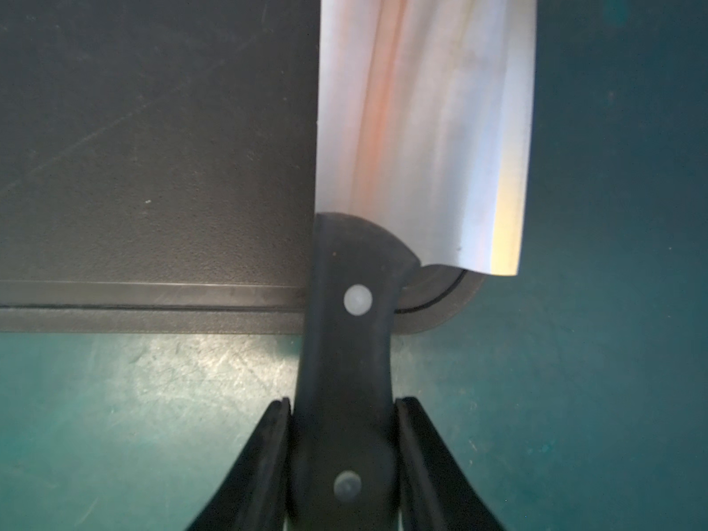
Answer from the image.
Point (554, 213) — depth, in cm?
About 15 centimeters from the camera.
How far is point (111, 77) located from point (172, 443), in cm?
Close to 15 centimeters.
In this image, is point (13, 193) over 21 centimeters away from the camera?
nope
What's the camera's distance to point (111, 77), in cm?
I'd say 11 centimeters.
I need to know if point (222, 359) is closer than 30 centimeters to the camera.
yep
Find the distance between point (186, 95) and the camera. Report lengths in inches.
The depth is 4 inches.
